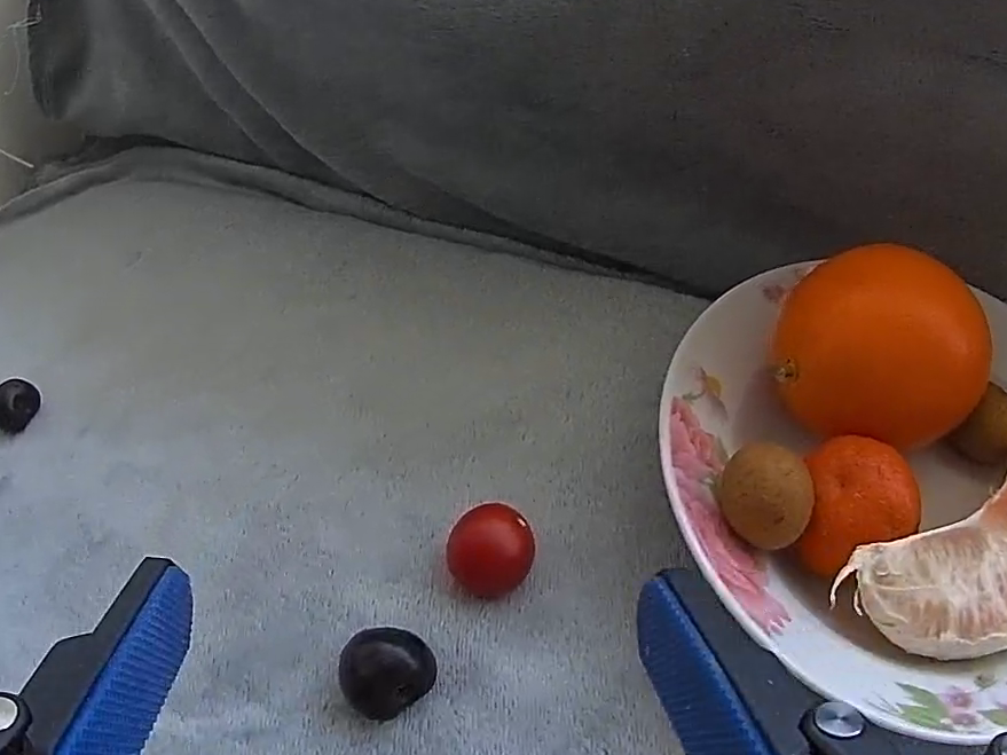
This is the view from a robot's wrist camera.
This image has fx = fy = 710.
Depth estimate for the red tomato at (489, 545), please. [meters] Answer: 0.184 meters
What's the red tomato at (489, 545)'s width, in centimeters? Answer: 2.5 centimeters
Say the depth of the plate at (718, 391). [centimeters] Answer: 20.3 centimeters
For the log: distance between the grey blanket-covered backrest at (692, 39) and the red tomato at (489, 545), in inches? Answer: 6.5 inches
